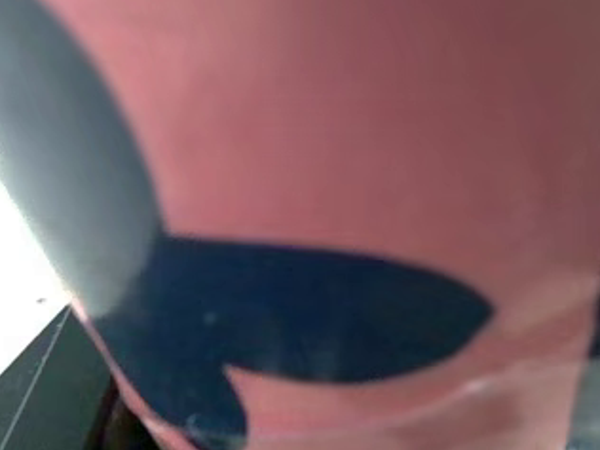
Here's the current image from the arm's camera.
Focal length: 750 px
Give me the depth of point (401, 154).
about 4.2 centimeters
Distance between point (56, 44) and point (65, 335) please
about 3.7 centimeters
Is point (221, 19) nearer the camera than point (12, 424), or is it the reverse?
point (221, 19)
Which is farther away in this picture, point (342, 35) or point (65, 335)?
point (65, 335)
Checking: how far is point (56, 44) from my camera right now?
about 4.3 centimeters
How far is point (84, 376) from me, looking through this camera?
about 6.9 centimeters
